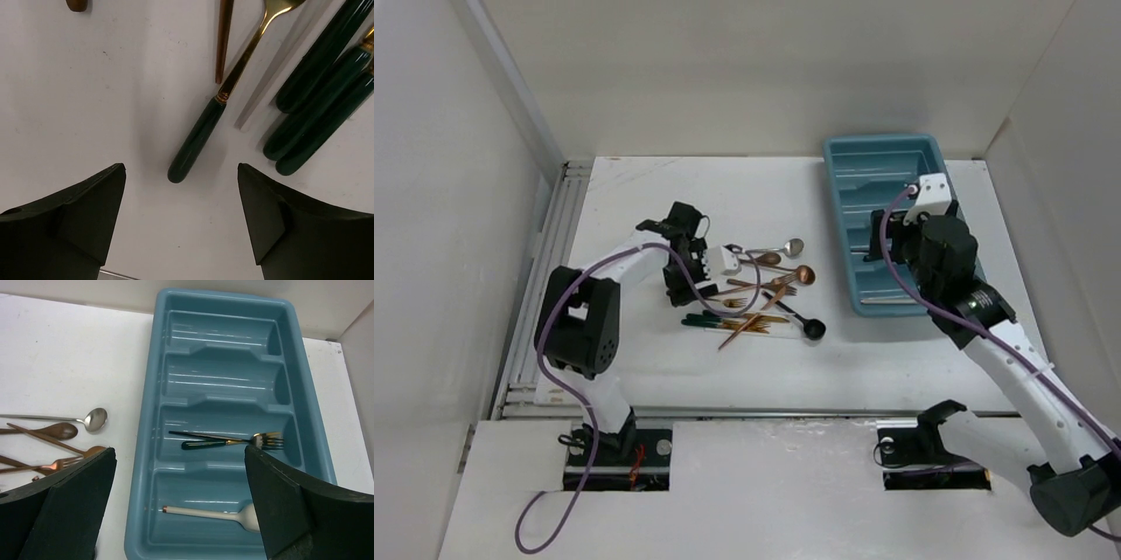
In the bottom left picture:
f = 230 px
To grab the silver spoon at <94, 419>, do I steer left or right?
left
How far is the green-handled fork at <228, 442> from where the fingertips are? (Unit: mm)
~297 millimetres
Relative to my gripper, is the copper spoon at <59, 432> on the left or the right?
left
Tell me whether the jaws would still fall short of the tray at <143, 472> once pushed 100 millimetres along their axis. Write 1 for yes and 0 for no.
0
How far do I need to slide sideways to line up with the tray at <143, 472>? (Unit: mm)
57 millimetres to the left
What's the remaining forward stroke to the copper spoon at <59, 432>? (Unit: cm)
~17.7 centimetres
